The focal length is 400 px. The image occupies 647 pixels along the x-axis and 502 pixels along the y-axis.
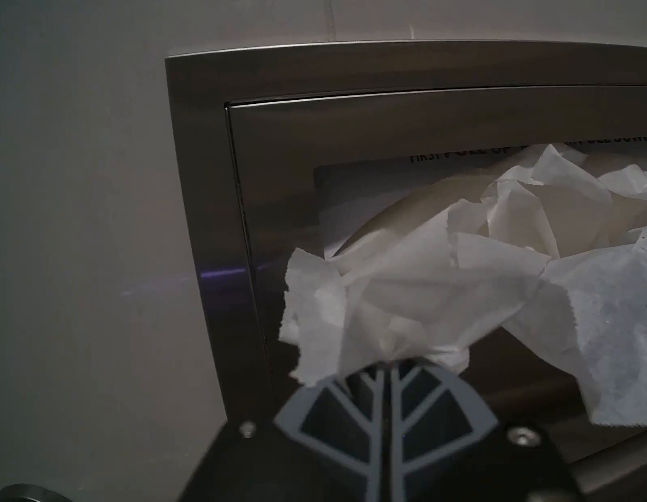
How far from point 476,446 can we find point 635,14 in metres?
0.30

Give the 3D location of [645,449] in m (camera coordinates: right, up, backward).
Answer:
(0.173, -0.111, -0.172)

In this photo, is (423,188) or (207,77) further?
(423,188)

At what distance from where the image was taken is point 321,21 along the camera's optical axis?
0.19 m

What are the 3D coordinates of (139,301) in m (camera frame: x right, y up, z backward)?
(-0.090, -0.025, -0.196)

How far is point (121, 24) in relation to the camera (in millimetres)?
182

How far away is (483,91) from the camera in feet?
0.64

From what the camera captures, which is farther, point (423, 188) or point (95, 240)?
point (423, 188)

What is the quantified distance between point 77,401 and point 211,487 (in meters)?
0.17

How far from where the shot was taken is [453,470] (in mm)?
64

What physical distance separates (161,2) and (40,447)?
237 millimetres

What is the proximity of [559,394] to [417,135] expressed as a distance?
0.20 metres

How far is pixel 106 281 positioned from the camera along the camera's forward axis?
19.3cm

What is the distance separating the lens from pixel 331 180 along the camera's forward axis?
7.94 inches

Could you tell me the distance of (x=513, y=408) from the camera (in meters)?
0.23

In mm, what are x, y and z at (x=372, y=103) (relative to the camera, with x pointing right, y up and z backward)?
(23, 73, -190)

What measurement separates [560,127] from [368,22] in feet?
0.40

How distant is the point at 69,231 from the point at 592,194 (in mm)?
273

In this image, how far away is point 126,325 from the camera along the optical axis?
0.643 feet

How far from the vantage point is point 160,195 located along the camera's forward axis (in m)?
0.19

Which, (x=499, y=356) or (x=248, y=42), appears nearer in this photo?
(x=248, y=42)
